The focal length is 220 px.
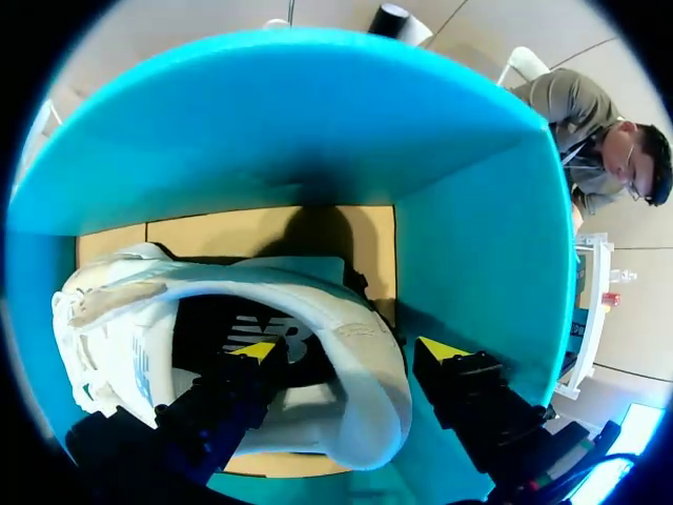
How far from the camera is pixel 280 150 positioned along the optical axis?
6.9cm

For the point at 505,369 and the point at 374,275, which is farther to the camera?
the point at 374,275

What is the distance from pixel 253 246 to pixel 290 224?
31 millimetres

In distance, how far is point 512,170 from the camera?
6.2 centimetres

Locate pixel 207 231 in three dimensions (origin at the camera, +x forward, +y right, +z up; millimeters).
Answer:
(139, -107, 20)

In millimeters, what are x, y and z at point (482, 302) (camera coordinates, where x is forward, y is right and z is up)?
(86, 59, -20)

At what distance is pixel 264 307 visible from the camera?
108 millimetres

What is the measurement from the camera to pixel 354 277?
0.162 meters

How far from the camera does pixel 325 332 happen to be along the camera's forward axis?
6.2 centimetres

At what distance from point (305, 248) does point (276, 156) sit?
89 millimetres

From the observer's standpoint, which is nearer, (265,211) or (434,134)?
(434,134)

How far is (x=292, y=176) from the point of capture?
3.76 inches

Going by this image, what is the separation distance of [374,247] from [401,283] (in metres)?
0.034

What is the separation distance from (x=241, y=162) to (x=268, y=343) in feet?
0.264

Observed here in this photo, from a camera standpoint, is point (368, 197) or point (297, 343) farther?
point (368, 197)

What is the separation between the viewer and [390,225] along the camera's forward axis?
17.1 cm

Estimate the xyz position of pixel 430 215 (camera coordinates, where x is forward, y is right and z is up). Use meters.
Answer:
(0.122, 0.046, 0.026)

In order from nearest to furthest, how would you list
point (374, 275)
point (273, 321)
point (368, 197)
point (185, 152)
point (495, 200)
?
point (185, 152), point (495, 200), point (273, 321), point (368, 197), point (374, 275)

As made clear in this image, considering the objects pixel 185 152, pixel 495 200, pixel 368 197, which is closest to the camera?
pixel 185 152

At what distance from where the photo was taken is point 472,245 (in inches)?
3.59

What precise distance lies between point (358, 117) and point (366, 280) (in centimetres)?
12.8

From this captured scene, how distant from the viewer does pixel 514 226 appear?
0.217 ft

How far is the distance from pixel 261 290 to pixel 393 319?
131mm
